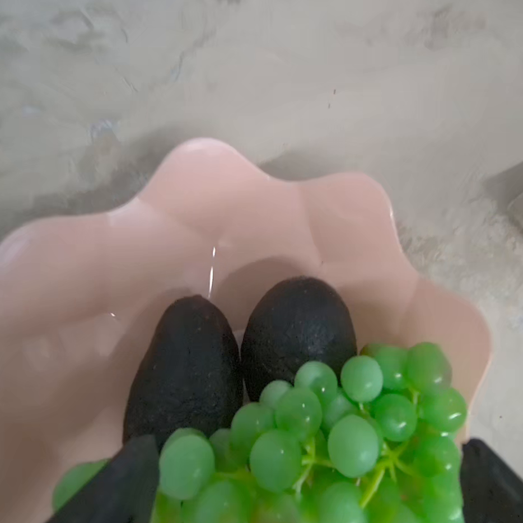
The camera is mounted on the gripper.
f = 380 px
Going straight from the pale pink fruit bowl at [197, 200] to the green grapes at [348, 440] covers 15 cm.
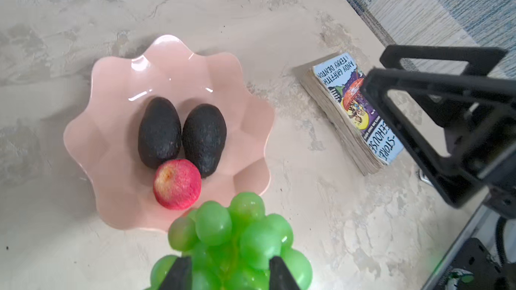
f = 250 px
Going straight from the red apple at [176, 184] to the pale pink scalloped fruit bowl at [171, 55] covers 19 cm.
